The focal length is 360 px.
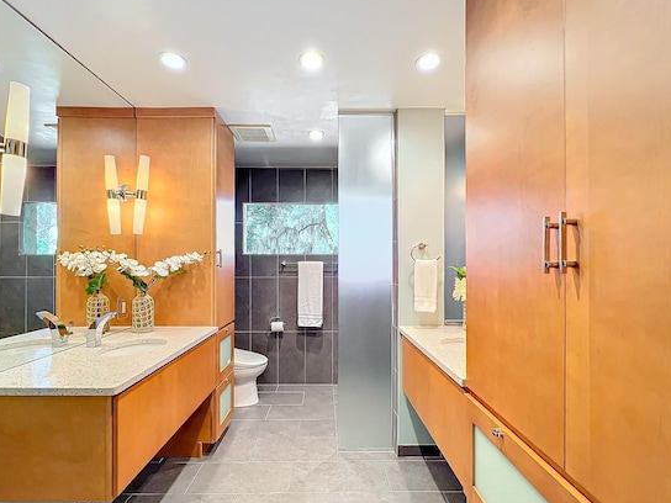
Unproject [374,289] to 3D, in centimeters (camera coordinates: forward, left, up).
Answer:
(251, -27, -27)

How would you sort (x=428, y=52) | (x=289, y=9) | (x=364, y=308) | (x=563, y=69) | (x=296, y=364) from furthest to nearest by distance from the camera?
(x=296, y=364) > (x=364, y=308) > (x=428, y=52) > (x=289, y=9) > (x=563, y=69)

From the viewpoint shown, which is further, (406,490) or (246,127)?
(246,127)

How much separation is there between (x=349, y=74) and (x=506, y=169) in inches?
50.4

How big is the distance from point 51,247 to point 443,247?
227 cm

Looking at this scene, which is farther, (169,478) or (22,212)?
(169,478)

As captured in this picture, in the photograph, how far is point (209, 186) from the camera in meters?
2.40

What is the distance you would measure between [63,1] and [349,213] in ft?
5.74

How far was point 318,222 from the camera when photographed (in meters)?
3.95

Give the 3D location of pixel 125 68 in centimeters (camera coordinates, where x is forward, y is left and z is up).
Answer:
(192, 112, 97)

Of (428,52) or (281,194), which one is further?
(281,194)

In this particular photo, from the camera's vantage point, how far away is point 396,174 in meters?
2.51

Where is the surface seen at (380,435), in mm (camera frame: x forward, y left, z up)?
(2444, -314, -1294)

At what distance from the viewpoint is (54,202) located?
5.84 feet

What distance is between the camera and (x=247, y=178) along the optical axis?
391cm

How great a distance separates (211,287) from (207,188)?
670 millimetres

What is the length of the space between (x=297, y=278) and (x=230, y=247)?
4.06 feet

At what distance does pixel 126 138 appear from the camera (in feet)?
7.71

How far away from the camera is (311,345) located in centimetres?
387

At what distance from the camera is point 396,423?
2406 mm

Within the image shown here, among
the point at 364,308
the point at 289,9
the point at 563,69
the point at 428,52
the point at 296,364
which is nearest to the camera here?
the point at 563,69

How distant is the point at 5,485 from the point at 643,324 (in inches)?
73.3

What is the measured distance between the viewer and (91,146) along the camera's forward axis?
6.89 ft
